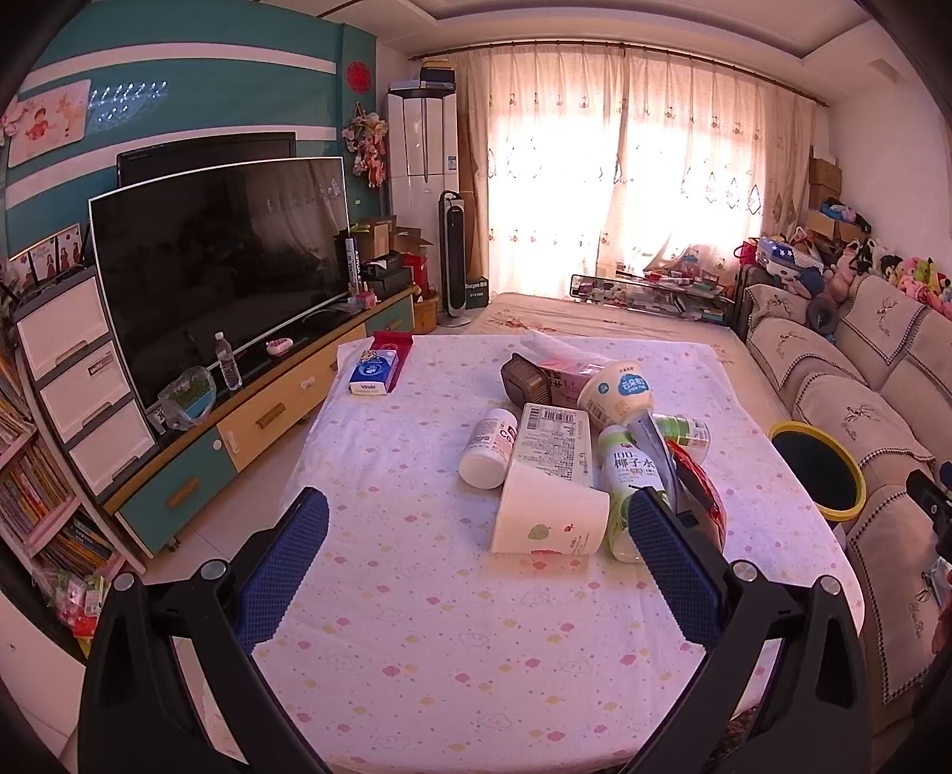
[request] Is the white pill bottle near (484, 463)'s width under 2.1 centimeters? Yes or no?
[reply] no
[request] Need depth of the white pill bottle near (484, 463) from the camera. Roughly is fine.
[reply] Looks like 33 centimeters.
